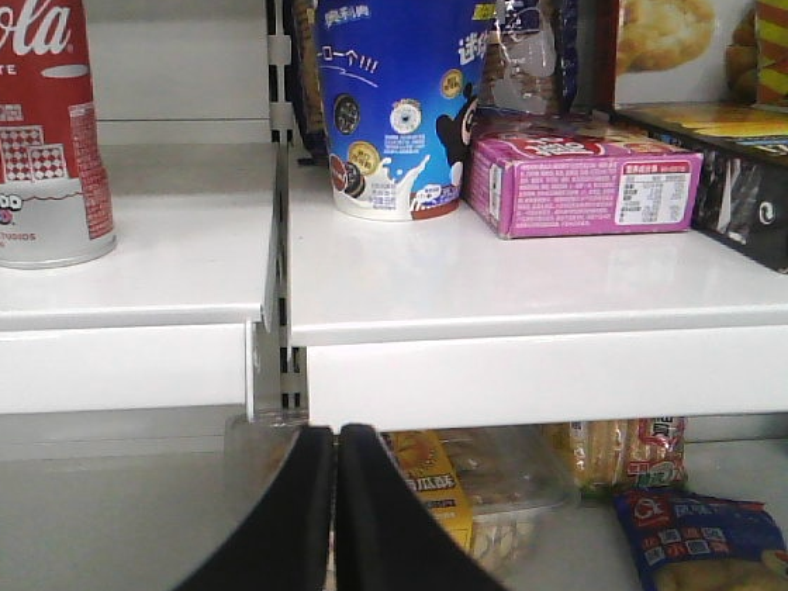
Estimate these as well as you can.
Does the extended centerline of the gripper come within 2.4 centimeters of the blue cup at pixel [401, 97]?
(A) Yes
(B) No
(B)
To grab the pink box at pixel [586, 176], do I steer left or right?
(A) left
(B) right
(B)
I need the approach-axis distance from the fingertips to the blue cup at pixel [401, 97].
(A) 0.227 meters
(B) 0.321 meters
(A)
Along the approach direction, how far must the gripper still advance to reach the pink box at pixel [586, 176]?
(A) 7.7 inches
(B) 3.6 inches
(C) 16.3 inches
(A)
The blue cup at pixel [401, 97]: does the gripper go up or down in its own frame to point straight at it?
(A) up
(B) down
(A)
